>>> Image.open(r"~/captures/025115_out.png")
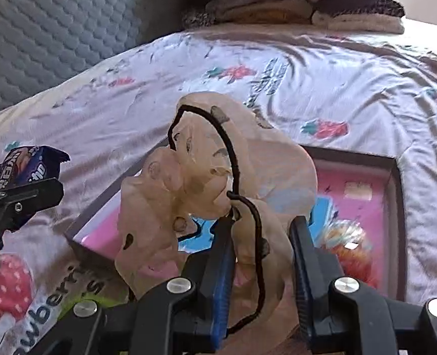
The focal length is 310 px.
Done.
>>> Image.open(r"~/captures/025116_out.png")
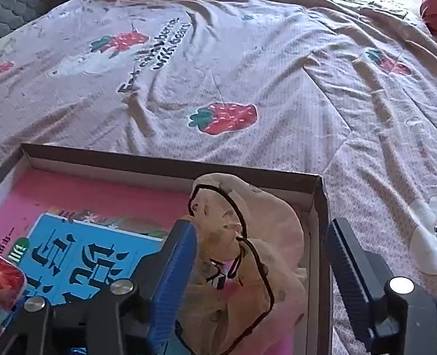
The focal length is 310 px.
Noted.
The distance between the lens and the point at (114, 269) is 0.210 m.
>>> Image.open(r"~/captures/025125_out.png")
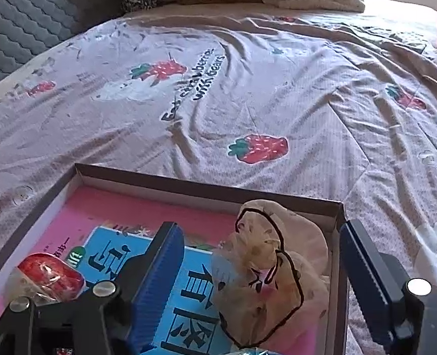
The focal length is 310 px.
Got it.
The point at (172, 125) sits 0.424 m from the camera.
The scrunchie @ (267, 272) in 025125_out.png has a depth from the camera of 0.218 m.
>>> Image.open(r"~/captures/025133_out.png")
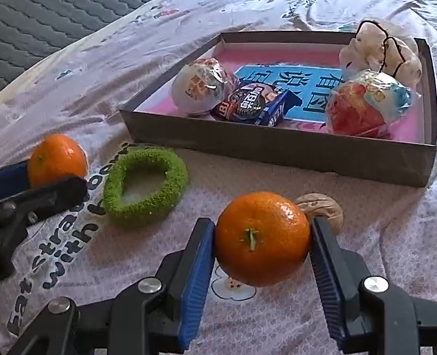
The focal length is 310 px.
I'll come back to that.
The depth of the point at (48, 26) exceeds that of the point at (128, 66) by 0.213 m.
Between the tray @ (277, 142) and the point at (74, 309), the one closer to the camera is the point at (74, 309).
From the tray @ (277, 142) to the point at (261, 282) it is 0.139 m.
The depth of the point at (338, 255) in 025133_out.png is 0.092 m.
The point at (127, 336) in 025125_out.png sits 0.069 m from the camera.
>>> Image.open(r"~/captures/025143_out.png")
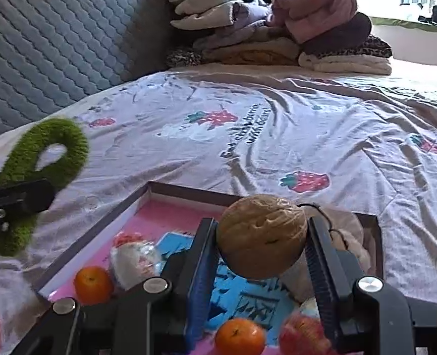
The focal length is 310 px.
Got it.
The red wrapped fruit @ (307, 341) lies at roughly 0.183 m from the camera.
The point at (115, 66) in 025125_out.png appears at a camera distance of 0.601 m.
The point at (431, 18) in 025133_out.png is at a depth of 0.386 m.
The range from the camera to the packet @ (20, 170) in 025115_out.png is 0.173 m.
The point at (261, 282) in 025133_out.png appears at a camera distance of 0.112 m.
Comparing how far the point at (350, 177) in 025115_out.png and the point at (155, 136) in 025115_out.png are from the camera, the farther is the point at (155, 136) in 025115_out.png.
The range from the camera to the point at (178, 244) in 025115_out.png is 0.133 m.
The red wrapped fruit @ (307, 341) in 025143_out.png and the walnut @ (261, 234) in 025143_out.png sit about 0.129 m from each other.
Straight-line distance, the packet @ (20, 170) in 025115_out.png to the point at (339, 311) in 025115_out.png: 0.194 m.
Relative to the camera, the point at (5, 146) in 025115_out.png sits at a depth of 0.487 m.
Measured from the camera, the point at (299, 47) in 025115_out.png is 0.778 m away.
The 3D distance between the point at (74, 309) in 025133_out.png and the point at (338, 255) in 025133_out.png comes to 0.081 m.
